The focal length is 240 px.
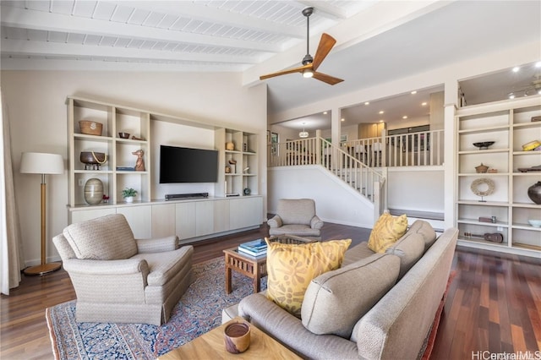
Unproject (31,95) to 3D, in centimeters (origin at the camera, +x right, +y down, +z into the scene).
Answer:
(-326, -115, 325)

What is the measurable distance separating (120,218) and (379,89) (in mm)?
6297

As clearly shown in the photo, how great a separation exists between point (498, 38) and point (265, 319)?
5.72 m

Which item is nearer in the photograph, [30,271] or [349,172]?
[30,271]

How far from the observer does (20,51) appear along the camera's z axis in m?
2.92

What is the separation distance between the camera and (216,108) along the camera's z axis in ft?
17.3

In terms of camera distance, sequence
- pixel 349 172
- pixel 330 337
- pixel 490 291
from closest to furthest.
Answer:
1. pixel 330 337
2. pixel 490 291
3. pixel 349 172

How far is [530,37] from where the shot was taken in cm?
400

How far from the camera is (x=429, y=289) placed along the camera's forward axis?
4.15ft

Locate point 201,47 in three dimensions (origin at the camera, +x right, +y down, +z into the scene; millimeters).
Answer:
(-1162, -2231, 4012)

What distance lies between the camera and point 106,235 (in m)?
2.24

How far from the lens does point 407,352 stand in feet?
3.41

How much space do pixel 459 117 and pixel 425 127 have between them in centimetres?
658

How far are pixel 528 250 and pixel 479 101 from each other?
5171 mm

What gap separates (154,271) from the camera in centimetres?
201

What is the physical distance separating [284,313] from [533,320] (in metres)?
2.46

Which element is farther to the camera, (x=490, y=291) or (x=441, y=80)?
(x=441, y=80)

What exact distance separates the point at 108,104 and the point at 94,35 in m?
0.90

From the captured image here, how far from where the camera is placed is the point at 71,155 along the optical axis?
329 cm

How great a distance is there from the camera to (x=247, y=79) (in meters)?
5.55

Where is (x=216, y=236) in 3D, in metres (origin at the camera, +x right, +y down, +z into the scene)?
(-1.10, 1.15, 4.89)

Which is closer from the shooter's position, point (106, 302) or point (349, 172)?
point (106, 302)

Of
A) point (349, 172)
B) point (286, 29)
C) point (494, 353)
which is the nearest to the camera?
point (494, 353)
